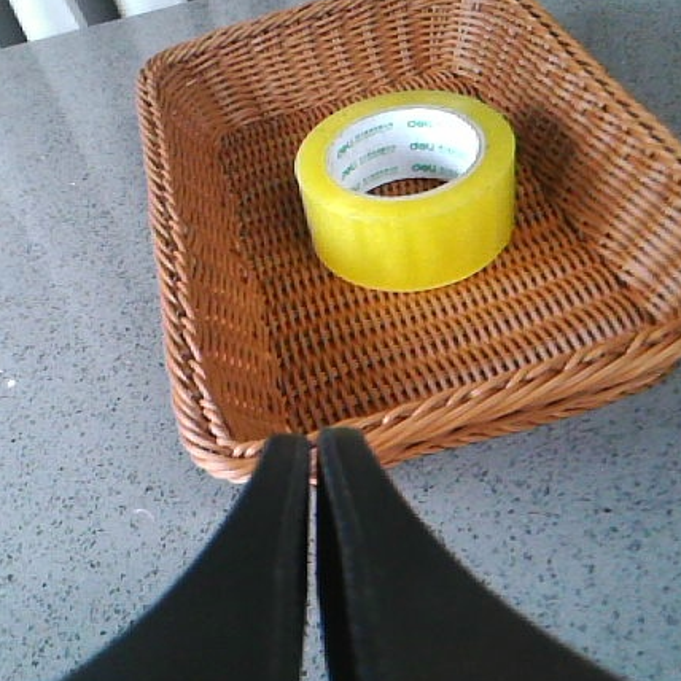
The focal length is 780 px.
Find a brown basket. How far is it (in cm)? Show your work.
Location: (638, 266)
Opposite edges: (160, 289), (676, 142)
Apparent size = sqrt((676 - 160)**2 + (289 - 142)**2) = 537 px
Actual size ~ 23.6 cm
Distance from the camera = focal length * actual size / apparent size = 780 * 23.6 / 537 = 34.3 cm
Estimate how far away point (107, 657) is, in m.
0.063
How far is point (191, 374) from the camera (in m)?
0.303
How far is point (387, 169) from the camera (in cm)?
44.1
